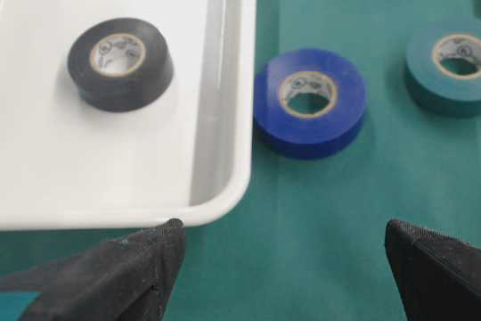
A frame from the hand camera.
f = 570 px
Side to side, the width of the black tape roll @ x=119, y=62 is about 64 mm.
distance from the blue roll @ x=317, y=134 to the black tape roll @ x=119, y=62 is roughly 153 mm
